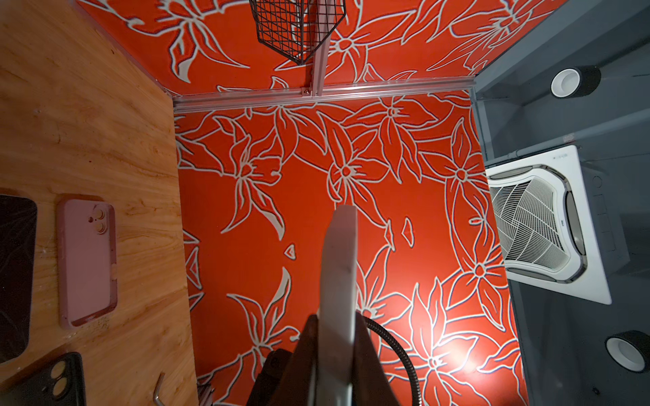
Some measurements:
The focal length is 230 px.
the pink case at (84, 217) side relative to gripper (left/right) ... left
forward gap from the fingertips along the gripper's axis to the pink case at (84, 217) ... 20.5 cm
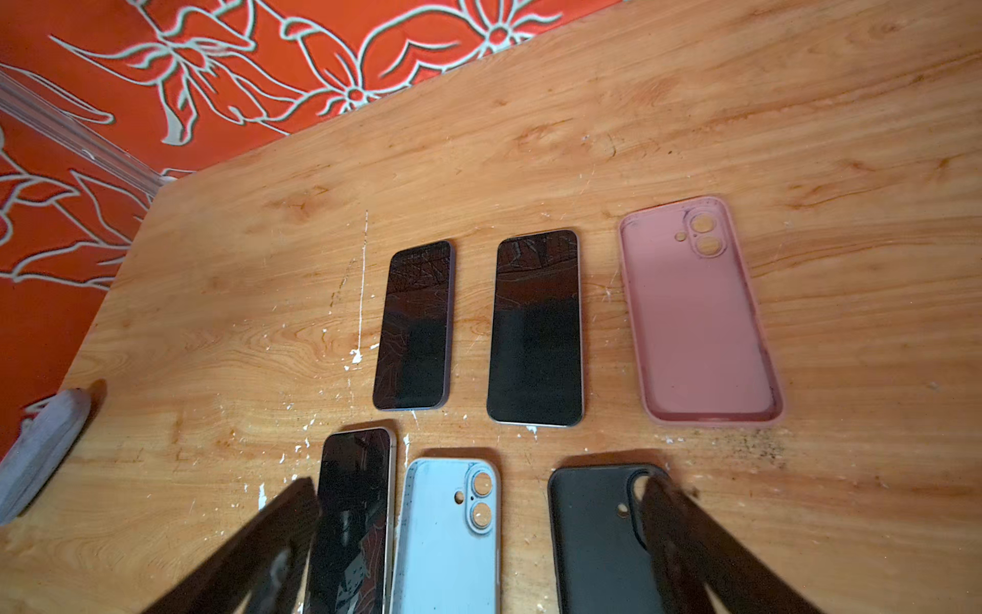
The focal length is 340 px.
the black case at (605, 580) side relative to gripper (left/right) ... right
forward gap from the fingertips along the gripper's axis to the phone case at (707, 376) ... 10.8 cm
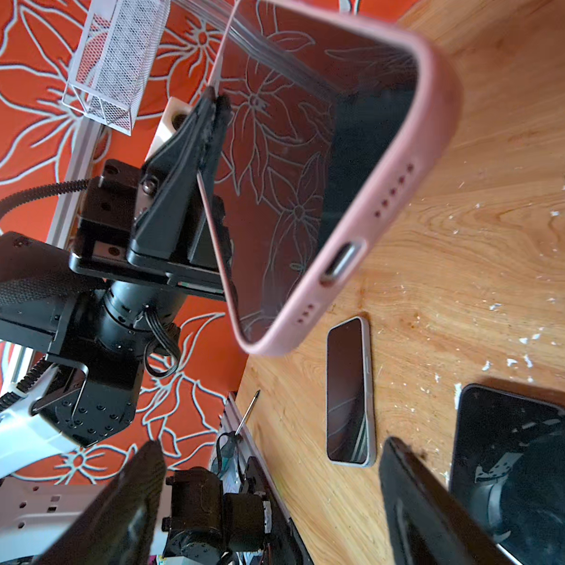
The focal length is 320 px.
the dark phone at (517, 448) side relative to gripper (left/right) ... right
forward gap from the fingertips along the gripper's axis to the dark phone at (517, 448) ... 7.3 cm
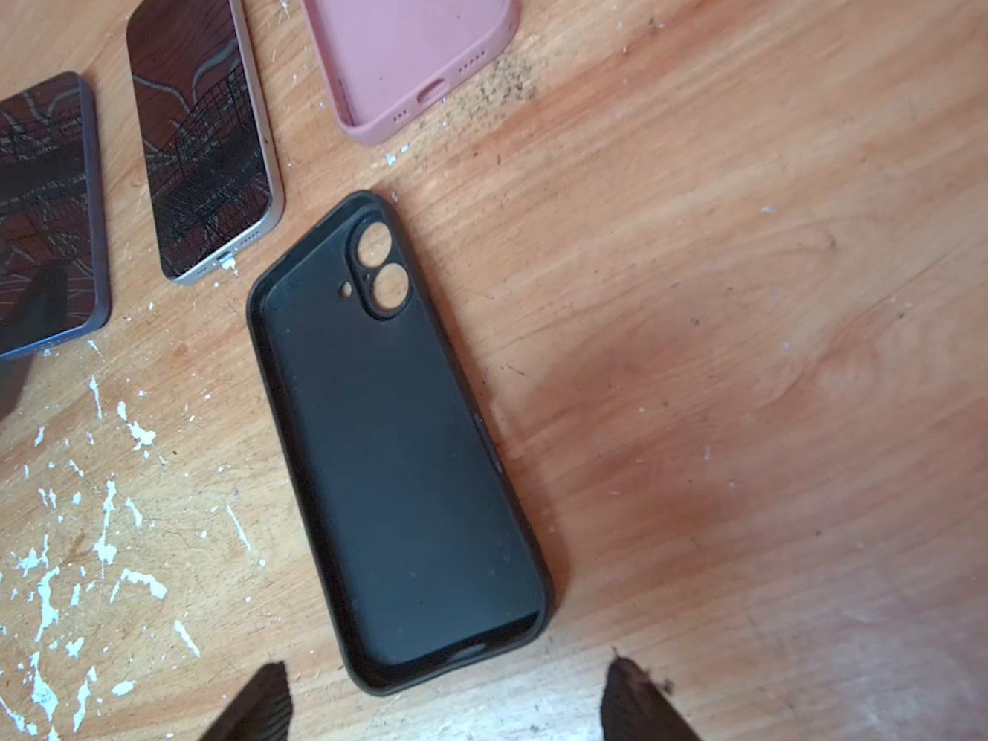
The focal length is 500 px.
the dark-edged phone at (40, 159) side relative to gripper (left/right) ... left
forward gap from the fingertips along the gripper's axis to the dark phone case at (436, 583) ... 5.6 cm
